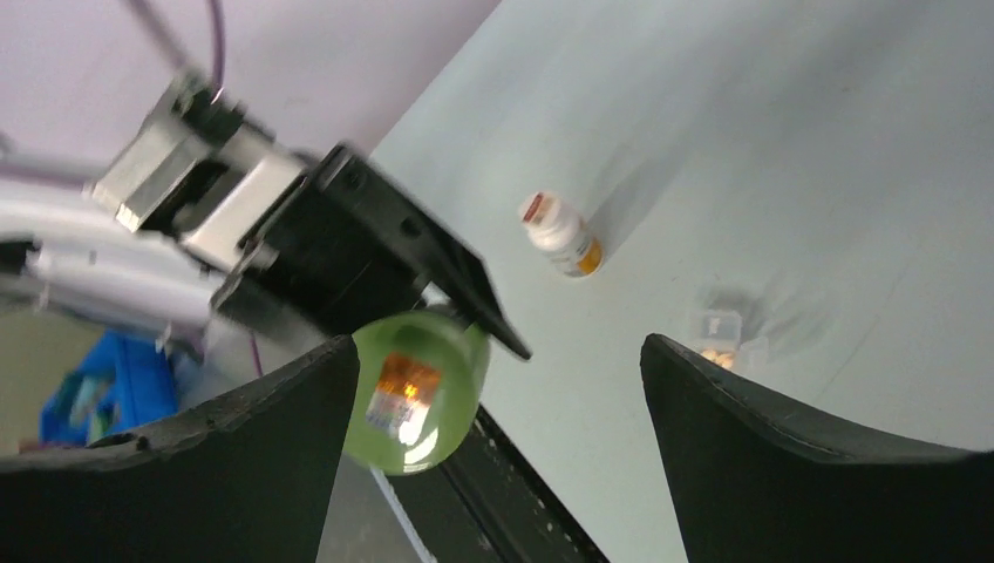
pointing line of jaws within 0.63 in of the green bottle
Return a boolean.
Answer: False
